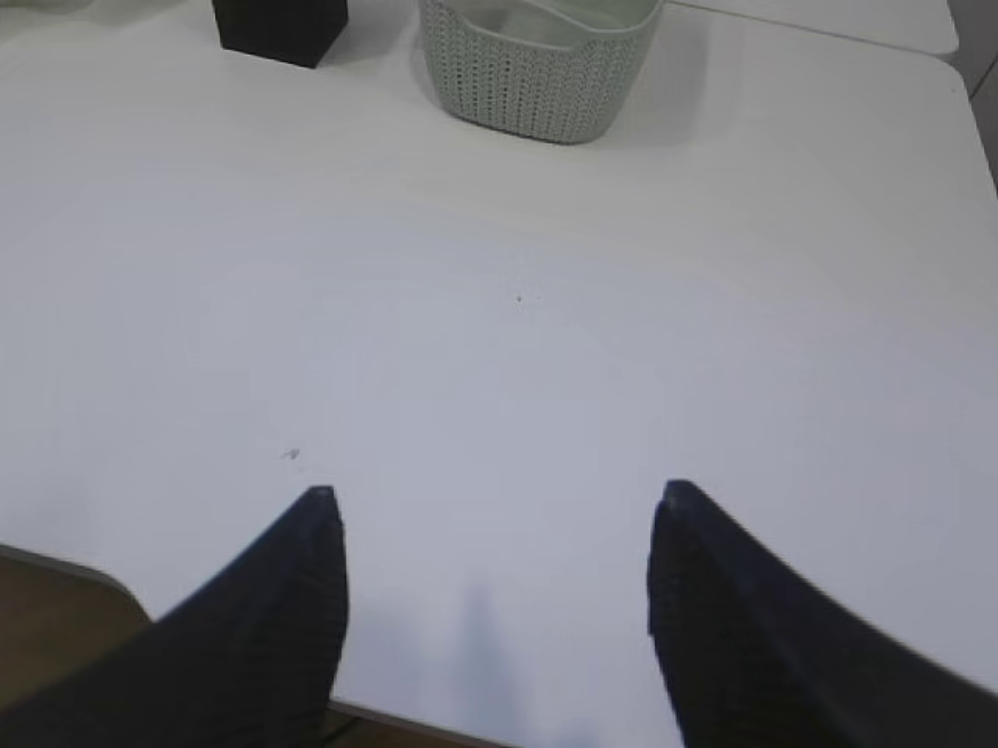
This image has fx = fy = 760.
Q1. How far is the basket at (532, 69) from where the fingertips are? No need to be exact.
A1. Approximately 40cm

